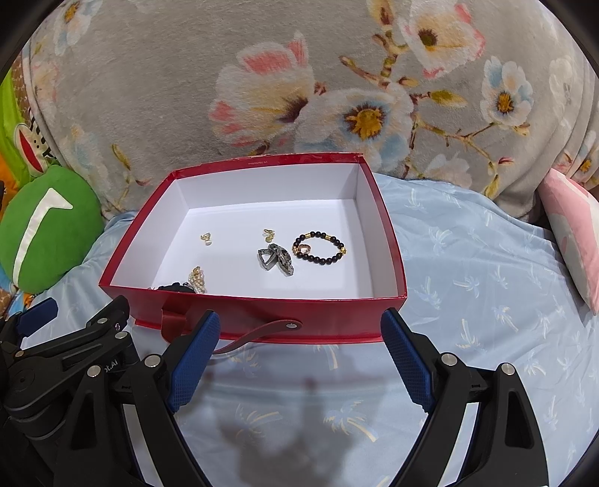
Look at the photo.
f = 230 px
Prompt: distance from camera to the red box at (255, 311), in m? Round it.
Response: around 0.19 m

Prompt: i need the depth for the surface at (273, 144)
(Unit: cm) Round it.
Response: around 37 cm

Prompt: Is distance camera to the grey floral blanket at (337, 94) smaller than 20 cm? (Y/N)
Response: N

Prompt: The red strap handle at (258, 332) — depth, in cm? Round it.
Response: around 20 cm

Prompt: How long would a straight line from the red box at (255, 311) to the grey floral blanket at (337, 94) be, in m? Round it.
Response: around 0.33 m

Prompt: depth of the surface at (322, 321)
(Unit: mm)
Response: around 198 mm

